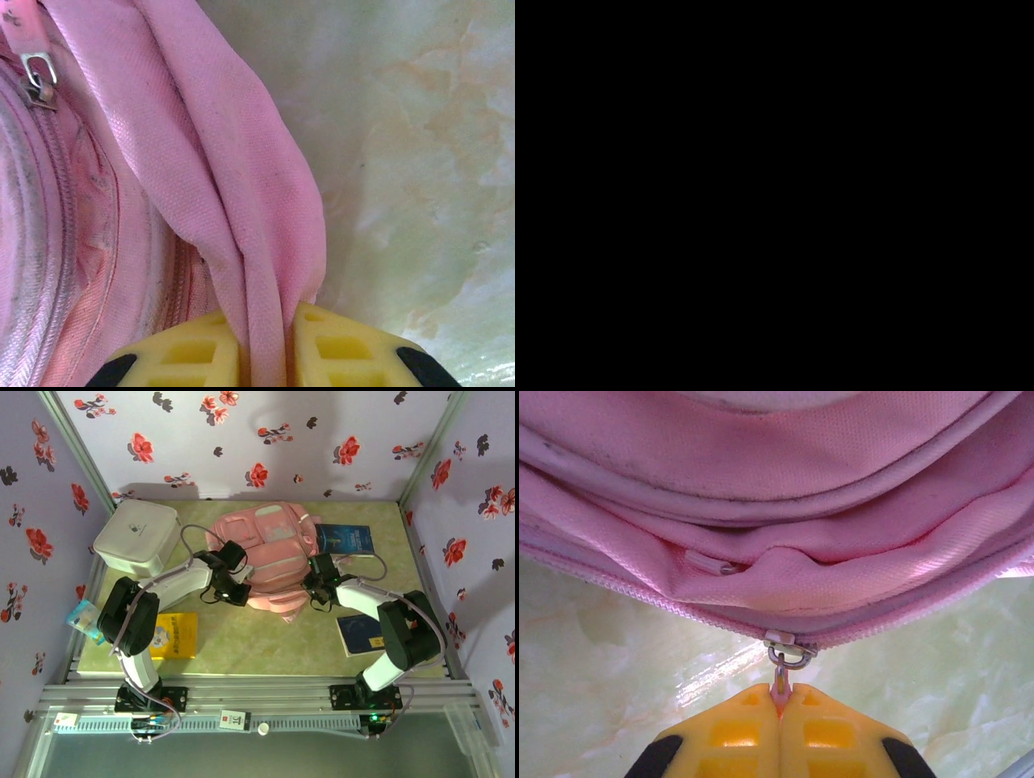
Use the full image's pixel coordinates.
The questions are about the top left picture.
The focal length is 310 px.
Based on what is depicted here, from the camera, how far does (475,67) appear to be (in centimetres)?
8.7

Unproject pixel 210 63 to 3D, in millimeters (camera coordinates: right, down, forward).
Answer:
(-12, -32, 78)

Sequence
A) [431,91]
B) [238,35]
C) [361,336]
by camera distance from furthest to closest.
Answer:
[238,35], [431,91], [361,336]

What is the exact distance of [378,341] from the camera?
6.6cm

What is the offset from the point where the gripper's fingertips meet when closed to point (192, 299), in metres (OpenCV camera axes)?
(-0.025, 0.000, 0.014)

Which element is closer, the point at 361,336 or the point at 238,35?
the point at 361,336

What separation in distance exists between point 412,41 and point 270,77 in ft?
0.158

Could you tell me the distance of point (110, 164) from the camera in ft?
0.342

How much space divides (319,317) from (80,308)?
7.8 cm

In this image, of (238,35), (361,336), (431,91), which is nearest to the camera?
(361,336)

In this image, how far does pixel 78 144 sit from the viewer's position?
103mm

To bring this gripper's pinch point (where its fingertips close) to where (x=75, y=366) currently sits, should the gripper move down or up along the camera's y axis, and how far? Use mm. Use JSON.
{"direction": "down", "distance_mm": 21}

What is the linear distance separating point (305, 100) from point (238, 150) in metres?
0.048

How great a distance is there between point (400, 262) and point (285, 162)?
5.4 cm

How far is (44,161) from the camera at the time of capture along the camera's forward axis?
96mm

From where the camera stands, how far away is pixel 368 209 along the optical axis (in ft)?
0.346

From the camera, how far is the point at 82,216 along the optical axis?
102 mm

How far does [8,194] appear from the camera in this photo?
0.092 m

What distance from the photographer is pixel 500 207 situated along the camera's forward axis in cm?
8.8

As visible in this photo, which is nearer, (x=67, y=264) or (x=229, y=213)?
(x=229, y=213)

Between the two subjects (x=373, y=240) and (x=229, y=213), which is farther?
(x=373, y=240)

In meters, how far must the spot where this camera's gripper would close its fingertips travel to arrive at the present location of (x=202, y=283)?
0.026

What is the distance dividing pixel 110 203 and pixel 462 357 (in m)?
0.123

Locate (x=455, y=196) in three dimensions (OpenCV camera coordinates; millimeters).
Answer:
(59, 1, 93)

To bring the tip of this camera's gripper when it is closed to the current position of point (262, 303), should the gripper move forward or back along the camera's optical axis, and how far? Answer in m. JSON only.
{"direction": "back", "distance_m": 0.025}

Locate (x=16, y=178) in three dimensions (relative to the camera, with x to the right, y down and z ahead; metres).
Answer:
(-0.072, -0.005, 0.092)

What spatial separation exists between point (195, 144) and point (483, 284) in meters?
0.092
